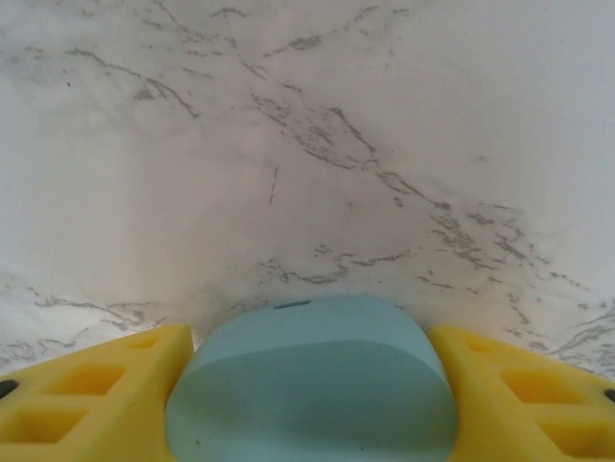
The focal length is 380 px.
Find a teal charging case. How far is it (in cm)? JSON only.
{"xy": [333, 379], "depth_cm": 6.9}
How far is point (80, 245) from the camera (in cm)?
9.5
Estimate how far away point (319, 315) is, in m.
0.08
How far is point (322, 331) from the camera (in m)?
0.07
